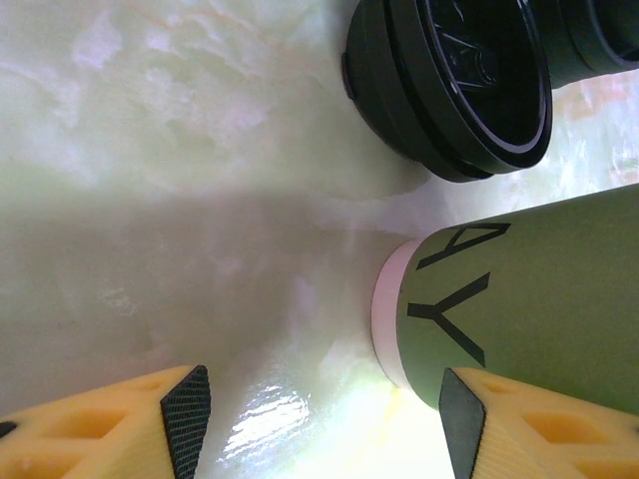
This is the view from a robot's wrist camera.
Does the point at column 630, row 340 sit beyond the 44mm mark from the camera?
Yes
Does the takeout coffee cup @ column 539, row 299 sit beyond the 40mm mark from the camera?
Yes
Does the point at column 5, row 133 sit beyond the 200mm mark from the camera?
No
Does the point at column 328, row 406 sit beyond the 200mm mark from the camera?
No
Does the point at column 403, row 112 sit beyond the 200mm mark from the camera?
No
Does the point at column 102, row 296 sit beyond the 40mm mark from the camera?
Yes
